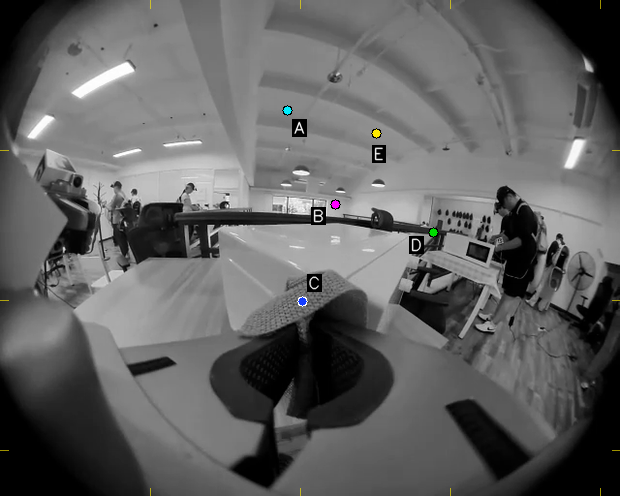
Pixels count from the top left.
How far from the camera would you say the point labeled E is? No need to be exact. 3.5 meters
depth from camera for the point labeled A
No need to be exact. 3.0 meters
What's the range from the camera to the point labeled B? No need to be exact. 6.6 meters
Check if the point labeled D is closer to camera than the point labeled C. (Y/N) N
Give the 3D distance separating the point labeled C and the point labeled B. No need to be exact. 6.9 meters
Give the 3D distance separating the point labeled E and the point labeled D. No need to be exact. 3.8 meters
